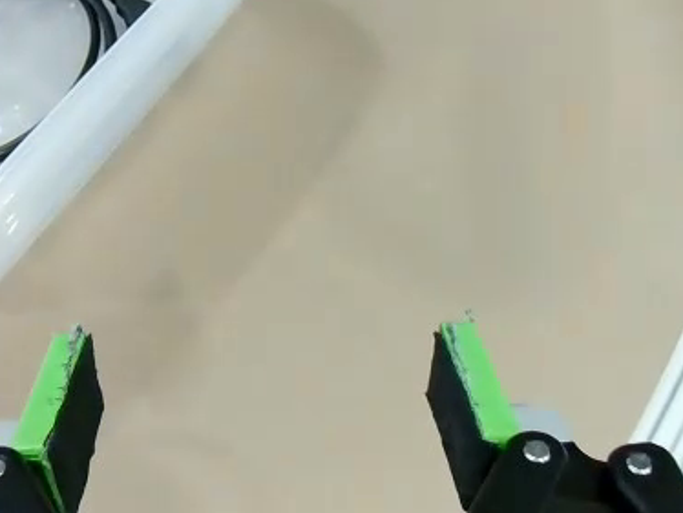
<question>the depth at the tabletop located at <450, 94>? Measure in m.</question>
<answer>0.428 metres.</answer>
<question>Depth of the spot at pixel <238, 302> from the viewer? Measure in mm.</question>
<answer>375 millimetres.</answer>
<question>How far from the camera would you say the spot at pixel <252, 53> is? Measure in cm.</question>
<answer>41.3 centimetres.</answer>
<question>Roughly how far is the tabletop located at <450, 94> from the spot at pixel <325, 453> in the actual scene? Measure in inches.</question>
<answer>9.5 inches.</answer>
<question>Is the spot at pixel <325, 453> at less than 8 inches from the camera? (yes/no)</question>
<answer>No.</answer>
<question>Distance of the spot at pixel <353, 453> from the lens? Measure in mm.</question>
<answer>365 millimetres.</answer>
